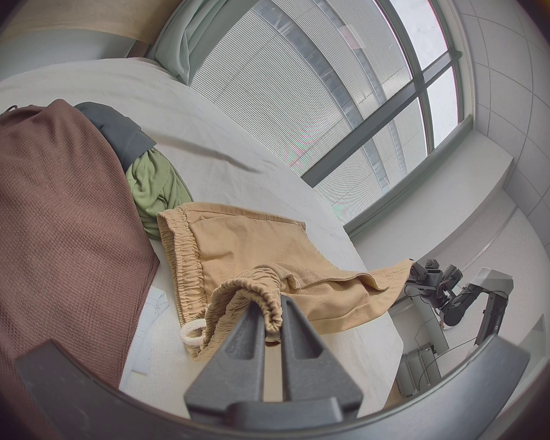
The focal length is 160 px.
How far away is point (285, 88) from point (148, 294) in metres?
1.236

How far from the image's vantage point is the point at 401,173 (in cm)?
149.4

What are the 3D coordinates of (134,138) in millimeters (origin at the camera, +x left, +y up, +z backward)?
(197, 114, -161)

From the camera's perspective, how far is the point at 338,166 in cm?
131.5

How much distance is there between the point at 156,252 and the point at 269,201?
0.370 m

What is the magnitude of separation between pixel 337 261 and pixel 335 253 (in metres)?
0.050

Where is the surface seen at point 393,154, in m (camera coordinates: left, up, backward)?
(-1.190, 0.643, -1.310)

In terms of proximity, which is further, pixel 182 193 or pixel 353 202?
pixel 353 202

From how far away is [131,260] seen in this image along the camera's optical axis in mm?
119

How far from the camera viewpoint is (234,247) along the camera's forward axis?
21.8cm

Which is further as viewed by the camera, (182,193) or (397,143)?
(397,143)

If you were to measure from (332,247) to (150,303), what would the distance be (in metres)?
0.724

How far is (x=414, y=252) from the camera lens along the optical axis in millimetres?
1404

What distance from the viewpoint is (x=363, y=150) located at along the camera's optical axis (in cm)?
124.7

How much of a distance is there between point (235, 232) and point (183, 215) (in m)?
0.092

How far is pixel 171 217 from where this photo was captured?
0.161 meters

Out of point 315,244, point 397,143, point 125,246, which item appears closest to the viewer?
point 125,246

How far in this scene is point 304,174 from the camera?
1426 millimetres

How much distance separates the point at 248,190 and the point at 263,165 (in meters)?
0.299

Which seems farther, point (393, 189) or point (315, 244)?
point (393, 189)

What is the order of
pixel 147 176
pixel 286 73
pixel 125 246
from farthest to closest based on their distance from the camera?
1. pixel 286 73
2. pixel 147 176
3. pixel 125 246

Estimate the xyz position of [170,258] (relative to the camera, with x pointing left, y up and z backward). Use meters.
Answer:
(0.116, -0.044, -0.156)

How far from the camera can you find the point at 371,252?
1.749 m
